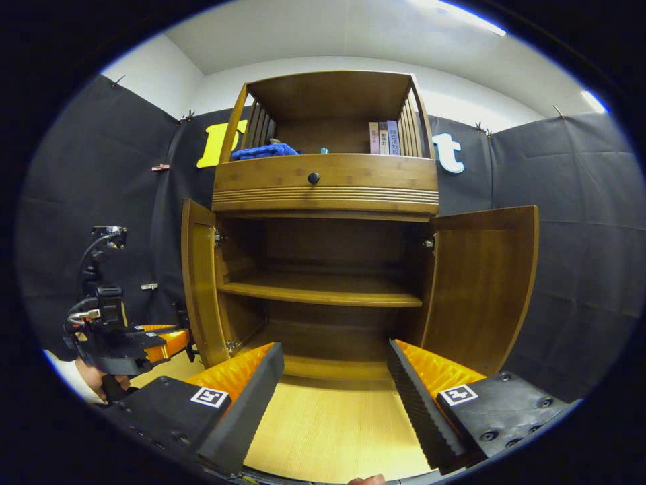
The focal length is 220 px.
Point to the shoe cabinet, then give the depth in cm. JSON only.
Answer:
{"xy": [326, 182], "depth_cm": 45.9}

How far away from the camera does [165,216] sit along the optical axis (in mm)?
853

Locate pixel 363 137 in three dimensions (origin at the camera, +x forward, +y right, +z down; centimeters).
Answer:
(80.9, 16.8, -50.8)

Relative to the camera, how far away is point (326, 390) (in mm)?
527

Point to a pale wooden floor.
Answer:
[332,431]

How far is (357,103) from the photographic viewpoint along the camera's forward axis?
67.7 cm

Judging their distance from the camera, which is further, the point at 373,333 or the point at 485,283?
the point at 373,333

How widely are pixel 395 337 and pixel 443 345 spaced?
0.464 meters

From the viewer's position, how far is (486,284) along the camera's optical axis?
0.242 meters

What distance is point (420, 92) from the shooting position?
0.434m

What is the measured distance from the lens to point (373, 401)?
45.9 centimetres

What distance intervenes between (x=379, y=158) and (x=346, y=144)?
0.453 m

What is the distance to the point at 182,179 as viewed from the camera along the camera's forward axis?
0.875 metres

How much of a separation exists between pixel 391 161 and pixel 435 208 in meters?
0.156

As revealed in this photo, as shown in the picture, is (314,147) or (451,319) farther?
(314,147)

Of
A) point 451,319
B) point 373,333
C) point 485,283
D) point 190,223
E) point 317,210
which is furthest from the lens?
point 373,333

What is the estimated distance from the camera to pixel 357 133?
81.1cm

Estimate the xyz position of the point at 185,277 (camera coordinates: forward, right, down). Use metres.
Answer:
(0.376, -0.286, 0.079)

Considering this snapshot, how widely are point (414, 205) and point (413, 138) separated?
0.346 meters
